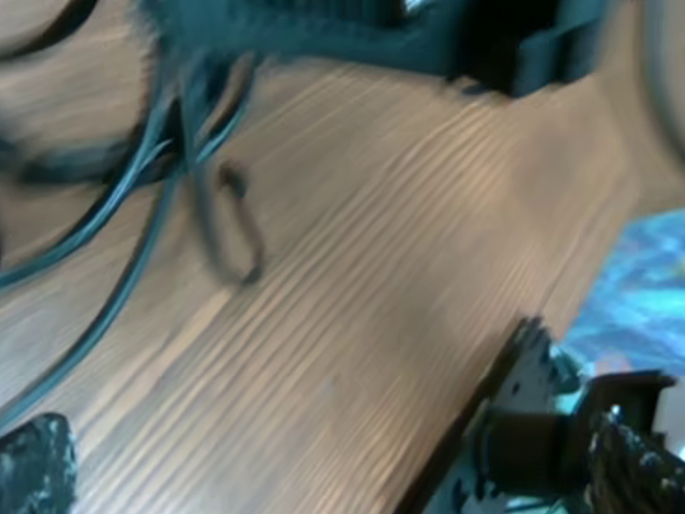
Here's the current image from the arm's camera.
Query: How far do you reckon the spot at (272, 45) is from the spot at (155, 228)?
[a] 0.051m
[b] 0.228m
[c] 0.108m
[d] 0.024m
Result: [b] 0.228m
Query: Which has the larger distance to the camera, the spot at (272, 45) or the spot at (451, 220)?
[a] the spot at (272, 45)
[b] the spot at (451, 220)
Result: [b] the spot at (451, 220)
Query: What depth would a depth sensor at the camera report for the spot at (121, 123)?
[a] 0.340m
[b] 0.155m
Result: [a] 0.340m
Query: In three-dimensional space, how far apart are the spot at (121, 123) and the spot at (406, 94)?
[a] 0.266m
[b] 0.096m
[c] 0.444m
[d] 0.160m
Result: [a] 0.266m
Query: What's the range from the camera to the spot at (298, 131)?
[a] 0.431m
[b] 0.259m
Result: [a] 0.431m
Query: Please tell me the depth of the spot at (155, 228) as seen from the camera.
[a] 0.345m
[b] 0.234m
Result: [a] 0.345m
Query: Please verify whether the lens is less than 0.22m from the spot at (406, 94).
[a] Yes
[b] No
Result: [b] No
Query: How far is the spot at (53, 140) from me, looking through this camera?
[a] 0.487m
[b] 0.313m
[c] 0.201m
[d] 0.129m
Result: [b] 0.313m
